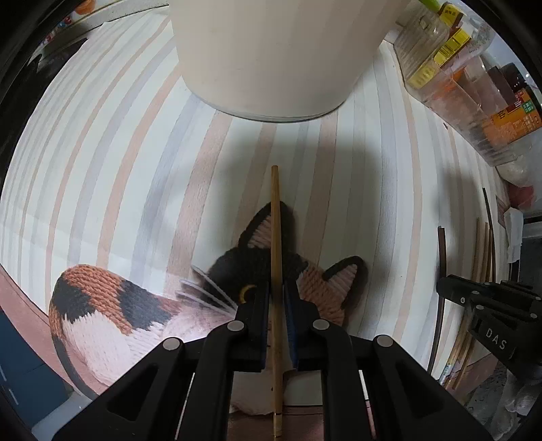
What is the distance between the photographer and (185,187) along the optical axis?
140 millimetres

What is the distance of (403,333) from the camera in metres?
0.155

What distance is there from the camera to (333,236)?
0.498 ft

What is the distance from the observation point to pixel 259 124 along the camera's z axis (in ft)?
0.484

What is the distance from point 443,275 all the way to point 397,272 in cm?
7.5

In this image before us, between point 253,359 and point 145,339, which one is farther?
point 145,339

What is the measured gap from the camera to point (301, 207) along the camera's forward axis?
5.91 inches

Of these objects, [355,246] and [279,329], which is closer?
[279,329]

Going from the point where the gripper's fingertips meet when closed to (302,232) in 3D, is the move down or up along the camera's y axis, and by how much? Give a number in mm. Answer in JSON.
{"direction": "up", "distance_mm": 32}

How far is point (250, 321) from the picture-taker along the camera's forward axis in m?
0.083

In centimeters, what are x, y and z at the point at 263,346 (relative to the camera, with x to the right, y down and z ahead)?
(-0.4, 4.4, 7.0)

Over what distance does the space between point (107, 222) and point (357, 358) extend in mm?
188

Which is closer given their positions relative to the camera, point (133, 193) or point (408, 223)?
point (133, 193)

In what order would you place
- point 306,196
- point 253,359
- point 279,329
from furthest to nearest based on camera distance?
point 306,196 > point 279,329 > point 253,359

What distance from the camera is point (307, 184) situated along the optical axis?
151 mm

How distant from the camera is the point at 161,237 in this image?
13.6 cm

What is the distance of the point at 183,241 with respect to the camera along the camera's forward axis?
5.45 inches

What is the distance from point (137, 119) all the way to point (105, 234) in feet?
0.336

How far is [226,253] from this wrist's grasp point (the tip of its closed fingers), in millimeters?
40

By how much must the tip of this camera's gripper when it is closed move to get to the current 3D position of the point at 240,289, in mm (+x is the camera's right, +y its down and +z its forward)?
(-23, 8, 14)

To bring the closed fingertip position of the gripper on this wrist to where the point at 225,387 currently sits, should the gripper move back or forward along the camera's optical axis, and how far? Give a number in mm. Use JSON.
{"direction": "back", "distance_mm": 84}

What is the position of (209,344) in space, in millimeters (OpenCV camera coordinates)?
(-23, 41, 65)

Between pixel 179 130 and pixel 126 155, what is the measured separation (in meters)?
0.051

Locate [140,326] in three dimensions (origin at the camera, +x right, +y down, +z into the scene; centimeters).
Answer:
(-10.8, 7.9, 13.0)

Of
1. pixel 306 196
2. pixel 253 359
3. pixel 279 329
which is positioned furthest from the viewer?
pixel 306 196

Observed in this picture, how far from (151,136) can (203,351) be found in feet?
0.525

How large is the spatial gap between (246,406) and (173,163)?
0.219m
